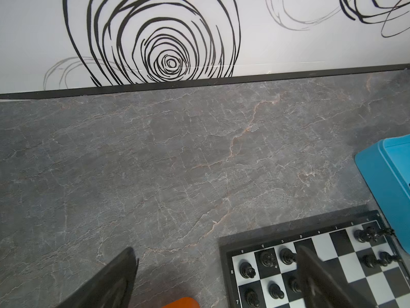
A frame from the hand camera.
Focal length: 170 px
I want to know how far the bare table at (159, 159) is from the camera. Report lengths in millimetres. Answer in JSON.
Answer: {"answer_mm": 307}
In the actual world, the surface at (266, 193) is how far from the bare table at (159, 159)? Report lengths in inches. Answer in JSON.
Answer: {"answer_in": 7.7}
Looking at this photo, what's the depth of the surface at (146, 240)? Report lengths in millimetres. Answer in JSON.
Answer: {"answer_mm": 256}
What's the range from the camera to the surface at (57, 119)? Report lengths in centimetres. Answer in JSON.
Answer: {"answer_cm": 32.8}
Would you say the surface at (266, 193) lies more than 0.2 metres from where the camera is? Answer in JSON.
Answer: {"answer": true}
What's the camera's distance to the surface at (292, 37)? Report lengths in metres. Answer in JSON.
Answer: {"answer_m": 0.374}
